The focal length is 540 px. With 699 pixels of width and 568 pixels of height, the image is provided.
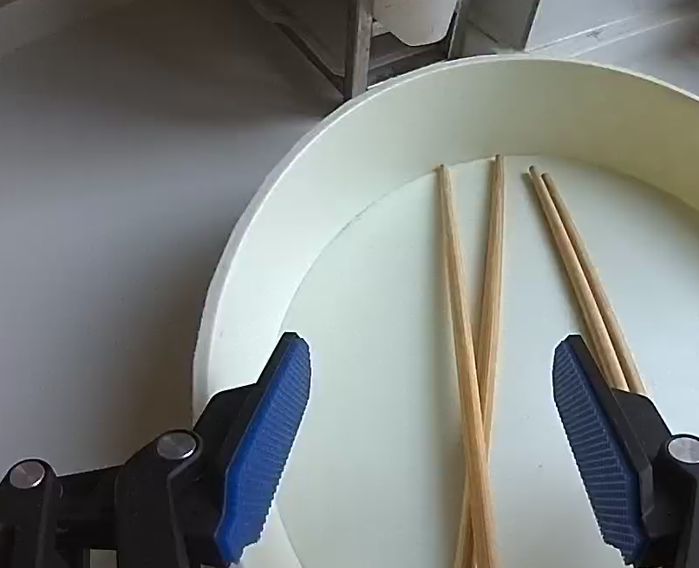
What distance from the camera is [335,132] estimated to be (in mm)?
185

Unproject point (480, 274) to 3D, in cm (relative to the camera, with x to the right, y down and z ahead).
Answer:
(5.5, -0.4, 21.9)

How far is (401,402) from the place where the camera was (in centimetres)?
19.2

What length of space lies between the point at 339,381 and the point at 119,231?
143 millimetres

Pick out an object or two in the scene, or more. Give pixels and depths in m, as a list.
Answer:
- white countertop [67, 186]: 0.268 m
- round cream-white shallow tray [258, 227]: 0.164 m

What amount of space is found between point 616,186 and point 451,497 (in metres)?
0.178

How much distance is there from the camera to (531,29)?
0.266 metres

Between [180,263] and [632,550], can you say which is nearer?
[632,550]

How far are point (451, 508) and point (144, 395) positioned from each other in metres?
0.132

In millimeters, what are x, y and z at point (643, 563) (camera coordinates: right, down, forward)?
(41, 44, 62)

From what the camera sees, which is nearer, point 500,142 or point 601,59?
point 500,142

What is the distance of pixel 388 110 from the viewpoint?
20.1cm

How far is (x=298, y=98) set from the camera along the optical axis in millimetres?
308

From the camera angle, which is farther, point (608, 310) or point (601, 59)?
point (601, 59)

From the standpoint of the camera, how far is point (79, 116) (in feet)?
0.971

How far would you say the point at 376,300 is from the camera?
0.212 meters

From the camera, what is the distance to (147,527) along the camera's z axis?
0.067 m

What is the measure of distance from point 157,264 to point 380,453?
139mm
